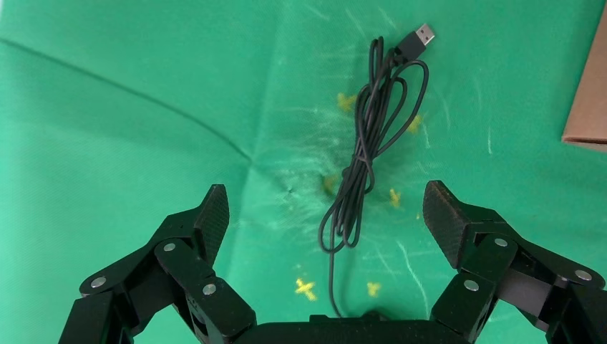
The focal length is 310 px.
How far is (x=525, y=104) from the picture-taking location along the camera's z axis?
0.252 meters

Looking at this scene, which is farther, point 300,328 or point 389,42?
point 389,42

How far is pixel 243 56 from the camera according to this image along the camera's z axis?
20.8 cm

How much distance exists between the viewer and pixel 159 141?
208 millimetres

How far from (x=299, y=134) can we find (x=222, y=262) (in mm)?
111

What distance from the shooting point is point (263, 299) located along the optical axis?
245 millimetres

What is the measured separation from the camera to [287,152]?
226 mm

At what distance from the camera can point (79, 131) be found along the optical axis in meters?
0.198

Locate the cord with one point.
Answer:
(368, 142)

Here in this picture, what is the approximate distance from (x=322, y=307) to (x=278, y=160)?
0.417 feet

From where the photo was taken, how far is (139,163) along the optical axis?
0.685 ft

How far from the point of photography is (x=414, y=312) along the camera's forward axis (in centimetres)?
27.4

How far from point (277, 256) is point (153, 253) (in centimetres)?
14.7

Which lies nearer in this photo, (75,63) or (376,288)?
(75,63)

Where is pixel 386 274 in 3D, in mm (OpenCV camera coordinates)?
(67, 82, 261)

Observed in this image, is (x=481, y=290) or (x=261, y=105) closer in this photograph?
(x=481, y=290)

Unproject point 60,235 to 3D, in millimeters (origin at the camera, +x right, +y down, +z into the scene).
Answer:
(-165, 40, 208)

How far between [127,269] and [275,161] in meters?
0.142
